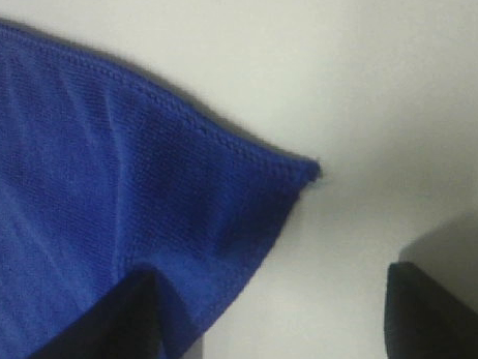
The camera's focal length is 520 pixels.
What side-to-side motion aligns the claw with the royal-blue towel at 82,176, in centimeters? left: 6.1
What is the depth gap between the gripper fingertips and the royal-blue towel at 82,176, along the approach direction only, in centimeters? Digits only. 6.3
